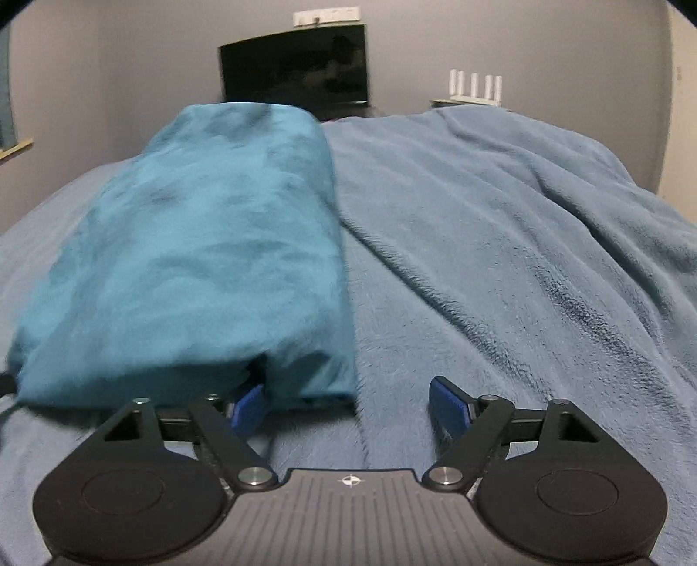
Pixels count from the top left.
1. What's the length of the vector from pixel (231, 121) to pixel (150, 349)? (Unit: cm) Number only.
29.2
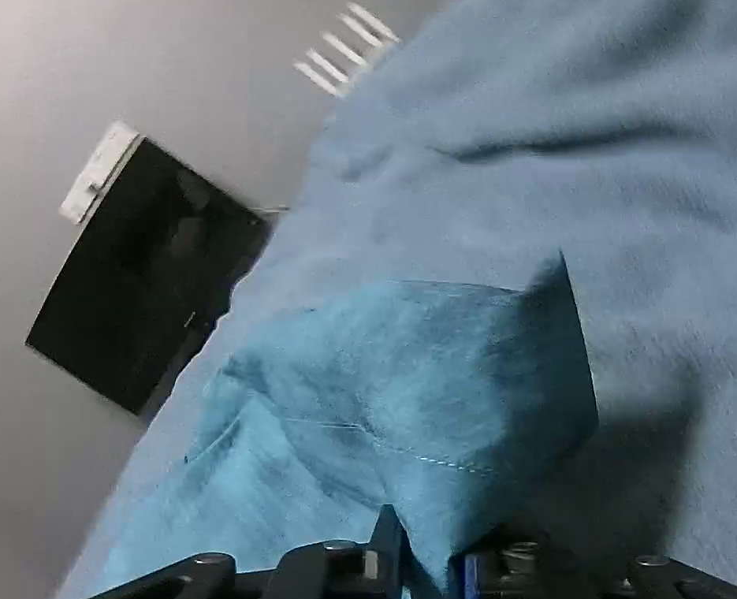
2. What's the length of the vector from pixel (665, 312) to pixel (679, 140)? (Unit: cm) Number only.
8.2
